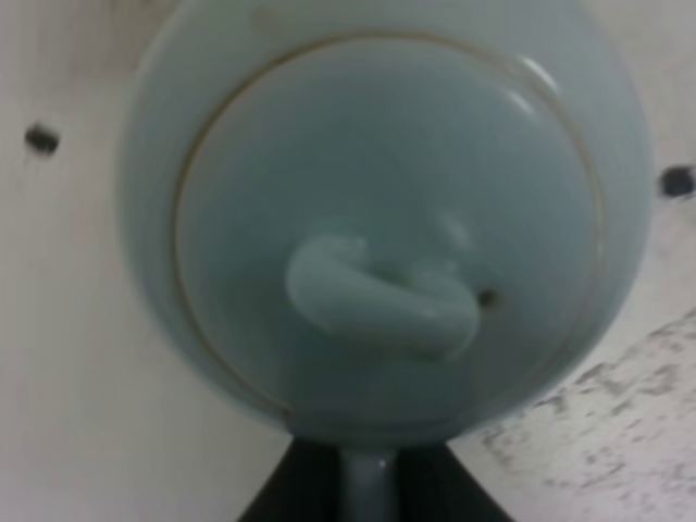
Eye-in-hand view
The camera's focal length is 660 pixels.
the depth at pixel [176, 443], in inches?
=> Maybe 9.3 in.
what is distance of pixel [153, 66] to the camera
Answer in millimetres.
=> Close to 200 mm.
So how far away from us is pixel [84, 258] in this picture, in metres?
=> About 0.226 m from the camera.
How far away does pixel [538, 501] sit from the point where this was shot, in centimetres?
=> Estimated at 22.4 cm.
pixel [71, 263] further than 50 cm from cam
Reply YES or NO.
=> NO
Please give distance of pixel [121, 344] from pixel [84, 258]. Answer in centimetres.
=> ~3.2 cm
